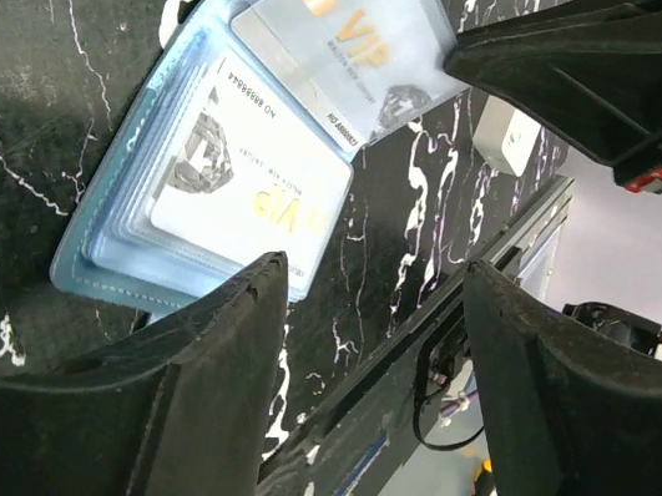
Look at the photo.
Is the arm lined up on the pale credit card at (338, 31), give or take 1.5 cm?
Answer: nope
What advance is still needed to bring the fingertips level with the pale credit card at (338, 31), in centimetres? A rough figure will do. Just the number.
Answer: 7
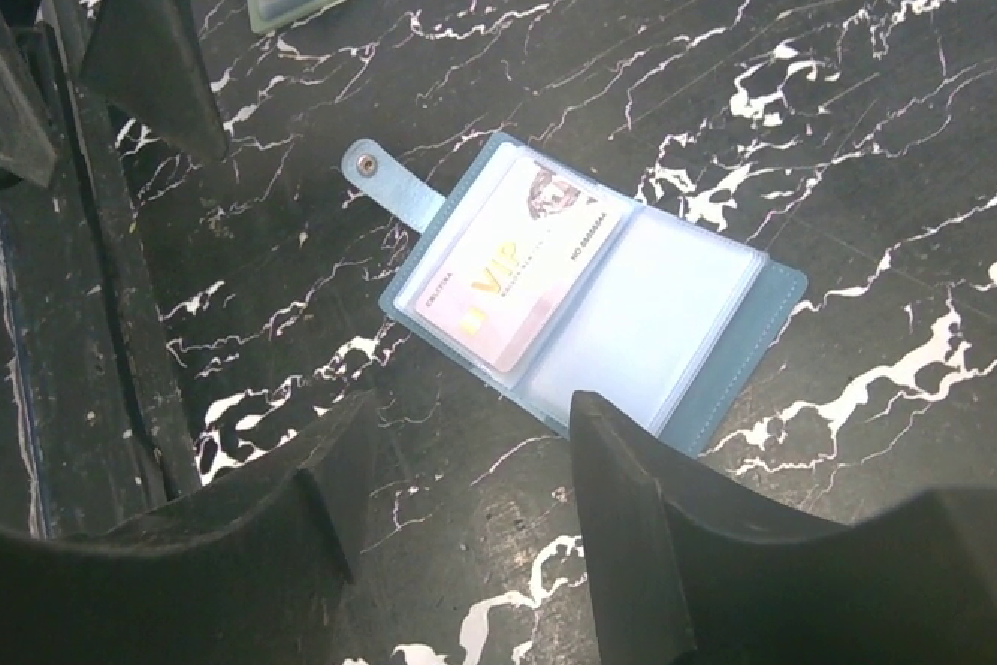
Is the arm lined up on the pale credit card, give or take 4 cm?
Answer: nope
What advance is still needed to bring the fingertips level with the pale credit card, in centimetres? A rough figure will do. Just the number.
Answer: 13
